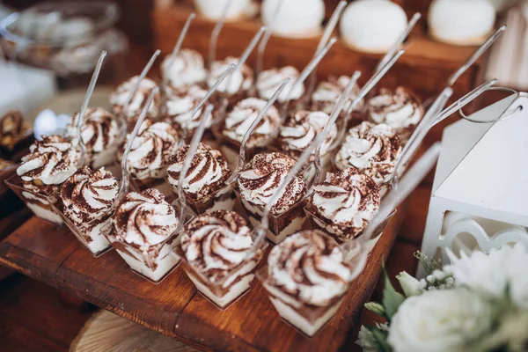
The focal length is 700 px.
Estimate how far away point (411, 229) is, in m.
0.571
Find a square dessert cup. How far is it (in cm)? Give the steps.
Location: (231, 280)
Edges: (194, 283), (255, 270)
Apparent size = sqrt((255 - 194)**2 + (283 - 270)**2) = 62 px
Actual size ~ 4.0 cm
Depth = focal length * actual size / apparent size = 700 * 4.0 / 62 = 45.2 cm
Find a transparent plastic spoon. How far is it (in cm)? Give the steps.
Location: (388, 209)
Edges: (349, 278), (439, 143)
Apparent size = sqrt((439 - 349)**2 + (278 - 143)**2) = 162 px
Actual size ~ 9.8 cm
Depth = focal length * actual size / apparent size = 700 * 9.8 / 162 = 42.3 cm
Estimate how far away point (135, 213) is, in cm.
45.7
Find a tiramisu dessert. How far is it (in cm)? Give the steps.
Location: (306, 280)
Edges: (306, 231), (306, 334)
Apparent size = 334 - 231 = 103 px
Actual size ~ 6.2 cm
Depth = focal length * actual size / apparent size = 700 * 6.2 / 103 = 42.1 cm
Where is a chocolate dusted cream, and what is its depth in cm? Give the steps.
Location: (345, 203)
Edges: (319, 227), (371, 179)
Apparent size = sqrt((371 - 319)**2 + (227 - 179)**2) = 71 px
Actual size ~ 4.7 cm
Depth = focal length * actual size / apparent size = 700 * 4.7 / 71 = 46.3 cm
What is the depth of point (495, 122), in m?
0.464
